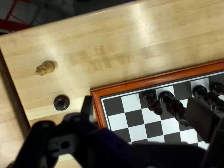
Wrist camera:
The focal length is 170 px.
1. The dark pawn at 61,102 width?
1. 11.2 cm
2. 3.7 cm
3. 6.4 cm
2
